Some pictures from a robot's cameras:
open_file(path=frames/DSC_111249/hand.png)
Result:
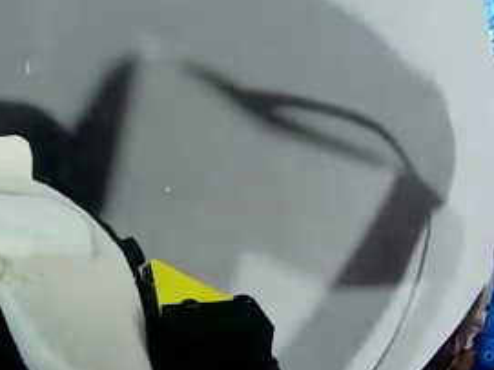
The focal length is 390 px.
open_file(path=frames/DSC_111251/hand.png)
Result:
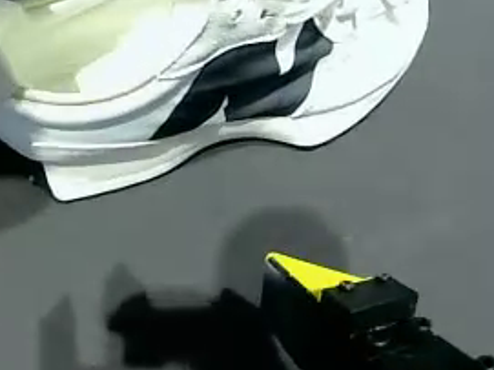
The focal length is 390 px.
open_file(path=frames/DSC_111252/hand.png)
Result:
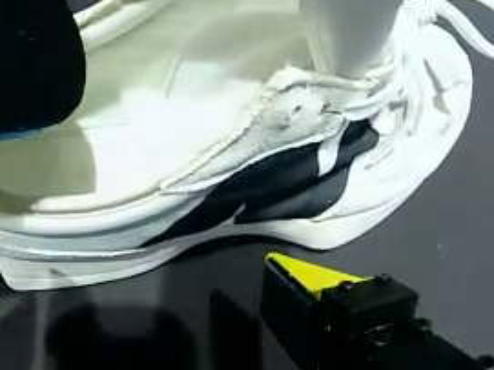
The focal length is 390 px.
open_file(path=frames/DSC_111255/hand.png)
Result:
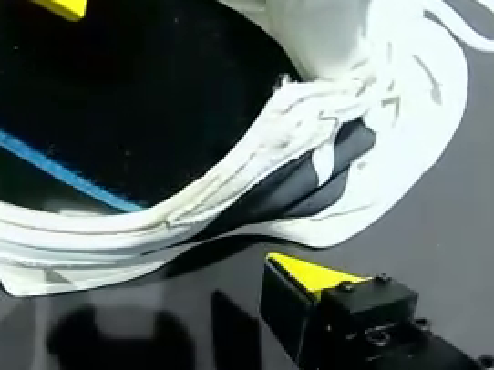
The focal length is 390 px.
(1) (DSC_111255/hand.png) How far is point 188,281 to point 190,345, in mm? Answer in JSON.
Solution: {"answer_mm": 31}
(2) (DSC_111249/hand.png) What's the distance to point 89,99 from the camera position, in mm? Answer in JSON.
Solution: {"answer_mm": 160}
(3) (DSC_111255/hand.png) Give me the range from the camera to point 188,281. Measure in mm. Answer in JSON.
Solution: {"answer_mm": 182}
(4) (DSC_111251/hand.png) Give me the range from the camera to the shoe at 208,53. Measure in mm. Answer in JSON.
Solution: {"answer_mm": 146}
